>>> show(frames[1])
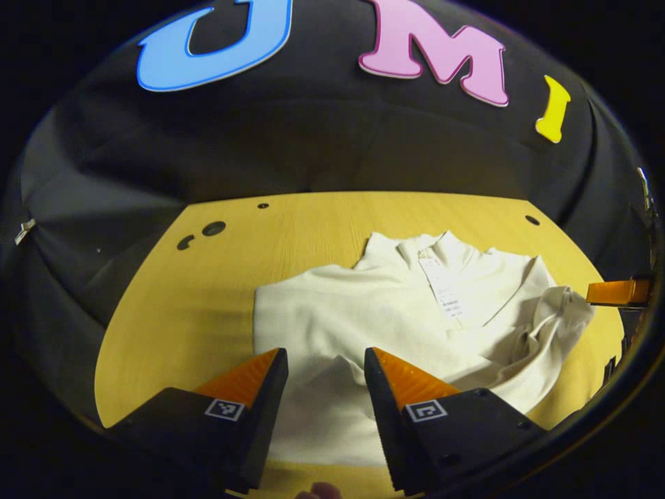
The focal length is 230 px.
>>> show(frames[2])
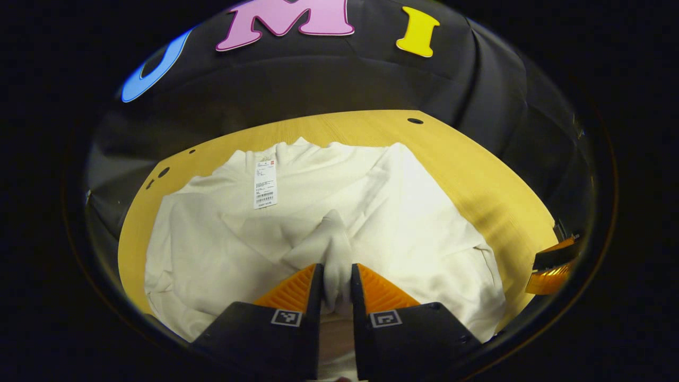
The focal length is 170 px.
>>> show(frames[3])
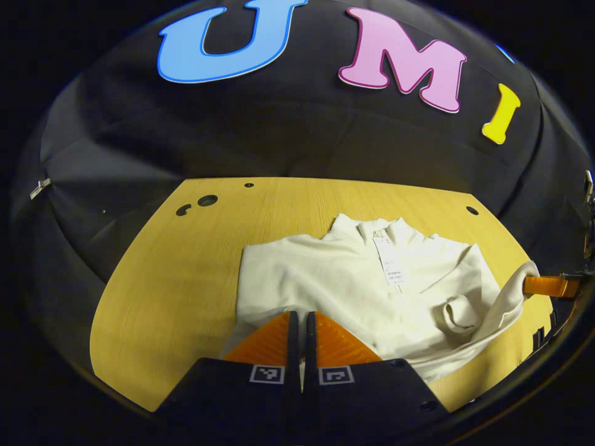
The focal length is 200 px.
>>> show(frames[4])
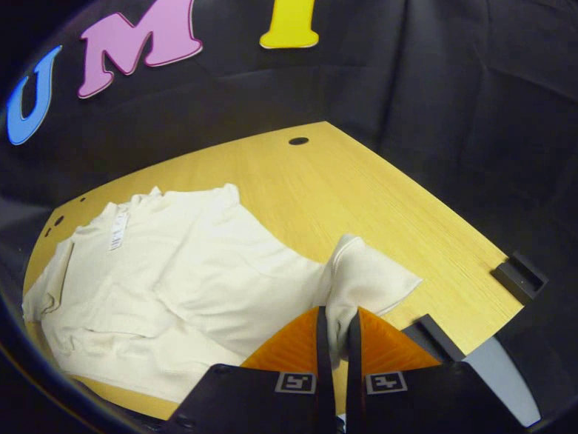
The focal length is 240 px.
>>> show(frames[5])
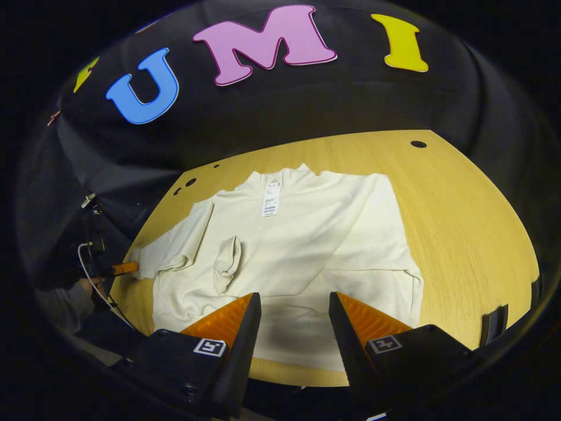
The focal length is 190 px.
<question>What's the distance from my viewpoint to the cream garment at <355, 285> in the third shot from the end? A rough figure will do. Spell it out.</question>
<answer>Twenty-seven centimetres</answer>
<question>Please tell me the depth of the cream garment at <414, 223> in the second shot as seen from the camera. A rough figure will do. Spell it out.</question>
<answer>Twenty centimetres</answer>
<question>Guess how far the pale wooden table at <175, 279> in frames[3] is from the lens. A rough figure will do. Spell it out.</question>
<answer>Twenty-nine centimetres</answer>
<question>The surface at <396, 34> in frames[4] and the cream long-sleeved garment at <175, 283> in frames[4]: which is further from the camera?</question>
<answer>The surface at <396, 34> in frames[4]</answer>
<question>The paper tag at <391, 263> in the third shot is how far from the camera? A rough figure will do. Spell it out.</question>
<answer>Thirty-two centimetres</answer>
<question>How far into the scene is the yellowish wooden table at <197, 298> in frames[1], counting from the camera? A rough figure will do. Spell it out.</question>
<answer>Twenty-eight centimetres</answer>
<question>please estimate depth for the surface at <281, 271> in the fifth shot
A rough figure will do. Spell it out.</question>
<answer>Twenty-eight centimetres</answer>
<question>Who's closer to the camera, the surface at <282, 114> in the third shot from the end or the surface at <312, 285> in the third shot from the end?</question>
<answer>The surface at <312, 285> in the third shot from the end</answer>
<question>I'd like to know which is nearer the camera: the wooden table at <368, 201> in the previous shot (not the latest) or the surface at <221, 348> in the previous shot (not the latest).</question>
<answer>The surface at <221, 348> in the previous shot (not the latest)</answer>
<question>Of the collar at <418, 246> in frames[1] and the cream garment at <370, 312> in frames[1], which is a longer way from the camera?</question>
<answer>The collar</answer>
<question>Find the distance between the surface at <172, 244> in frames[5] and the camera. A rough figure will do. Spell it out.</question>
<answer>Forty-three centimetres</answer>
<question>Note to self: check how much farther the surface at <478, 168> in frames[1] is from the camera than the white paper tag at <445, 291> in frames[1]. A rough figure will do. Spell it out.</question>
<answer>Seventeen centimetres</answer>
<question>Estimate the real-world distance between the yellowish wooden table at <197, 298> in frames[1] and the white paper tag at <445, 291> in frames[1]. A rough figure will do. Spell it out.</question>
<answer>Thirty-six centimetres</answer>
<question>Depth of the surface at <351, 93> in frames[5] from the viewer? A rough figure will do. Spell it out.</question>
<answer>Forty-six centimetres</answer>
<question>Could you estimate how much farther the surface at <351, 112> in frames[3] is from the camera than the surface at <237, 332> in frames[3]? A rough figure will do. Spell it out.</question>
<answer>Seventeen centimetres</answer>
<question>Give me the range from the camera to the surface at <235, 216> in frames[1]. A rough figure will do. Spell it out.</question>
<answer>Forty-six centimetres</answer>
